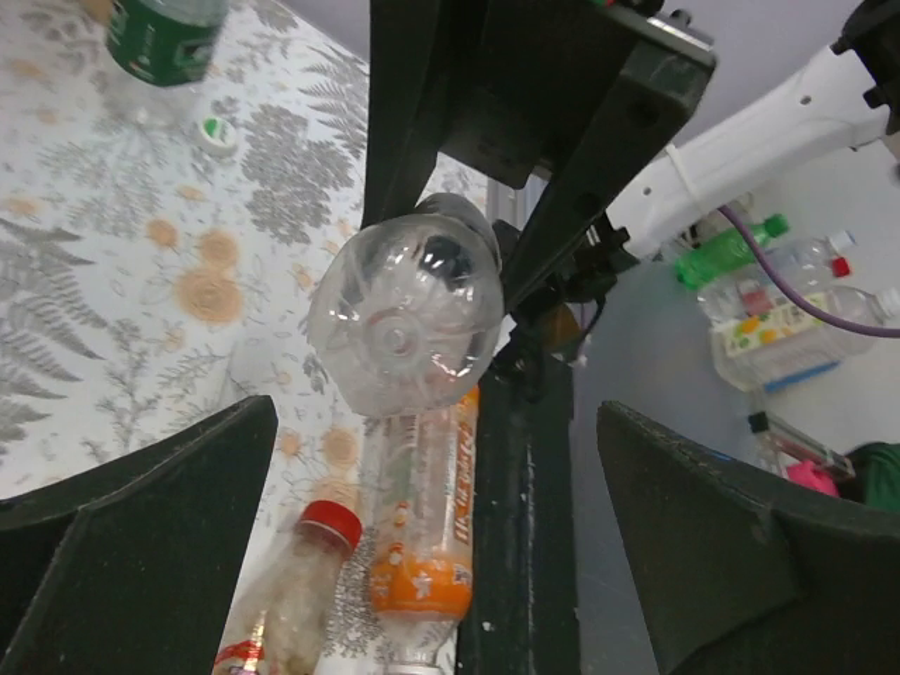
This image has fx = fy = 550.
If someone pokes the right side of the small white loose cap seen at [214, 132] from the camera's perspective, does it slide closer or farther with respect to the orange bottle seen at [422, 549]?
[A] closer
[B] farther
[B] farther
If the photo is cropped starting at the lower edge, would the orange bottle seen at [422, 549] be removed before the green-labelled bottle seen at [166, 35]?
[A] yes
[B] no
[A] yes
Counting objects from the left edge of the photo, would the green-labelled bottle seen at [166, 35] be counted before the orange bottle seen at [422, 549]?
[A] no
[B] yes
[B] yes
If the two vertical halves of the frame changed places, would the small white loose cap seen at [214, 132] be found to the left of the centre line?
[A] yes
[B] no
[B] no
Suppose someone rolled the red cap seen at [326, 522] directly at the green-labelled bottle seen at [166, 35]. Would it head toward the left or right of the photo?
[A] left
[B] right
[A] left
